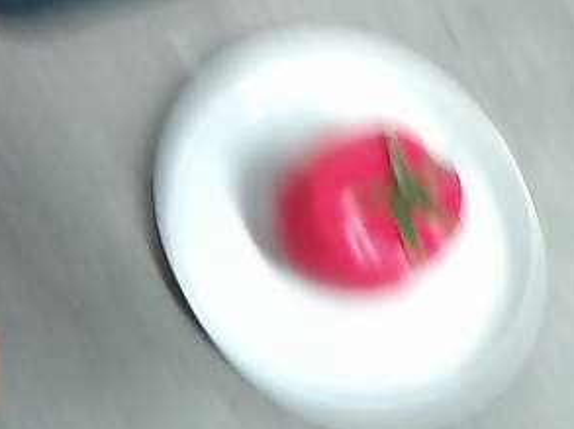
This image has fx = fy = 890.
Drag the shallow white plate at <402, 361> horizontally toward the nearest side edge of the frame. Which of its sides is at the front, right or left?

Right

If someone subtracted the length of the tomato at <369, 204> from the length of the shallow white plate at <402, 361> and got a negative number, did they make an error?

Yes

Is the statement that the tomato at <369, 204> outsizes the shallow white plate at <402, 361> in real life untrue?

Yes

